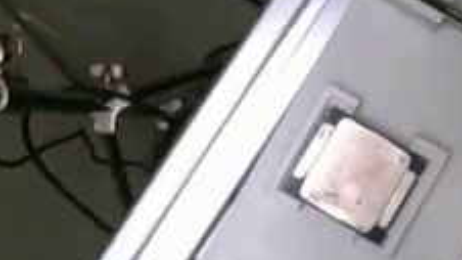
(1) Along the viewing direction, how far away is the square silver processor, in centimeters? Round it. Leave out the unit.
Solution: 37
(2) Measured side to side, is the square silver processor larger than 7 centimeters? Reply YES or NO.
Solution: NO
